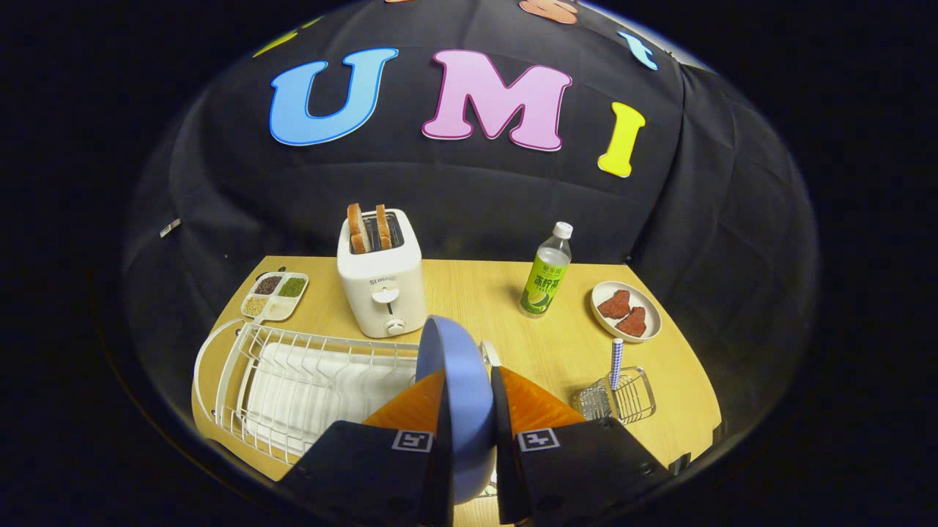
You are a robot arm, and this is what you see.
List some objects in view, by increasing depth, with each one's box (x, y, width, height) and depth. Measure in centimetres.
- metal wire basket: [572, 367, 84, 57], 29.7 cm
- white toaster: [337, 209, 91, 129], 30.5 cm
- bread slice: [347, 203, 25, 51], 31.7 cm
- bread slice: [376, 204, 16, 46], 32.5 cm
- white divided tray: [240, 272, 69, 51], 35.8 cm
- green drink bottle: [520, 222, 52, 96], 37.3 cm
- white bowl: [591, 281, 71, 62], 52.2 cm
- colorful letter cutout: [597, 102, 49, 76], 54.7 cm

